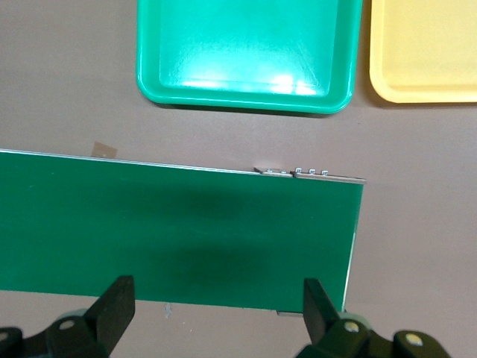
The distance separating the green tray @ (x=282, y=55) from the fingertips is 29.0 cm.
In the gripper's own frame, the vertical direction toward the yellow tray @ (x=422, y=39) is up.
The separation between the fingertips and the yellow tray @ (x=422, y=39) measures 38.2 cm.
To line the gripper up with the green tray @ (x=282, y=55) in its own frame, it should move 6.4 cm right and 18.9 cm up.
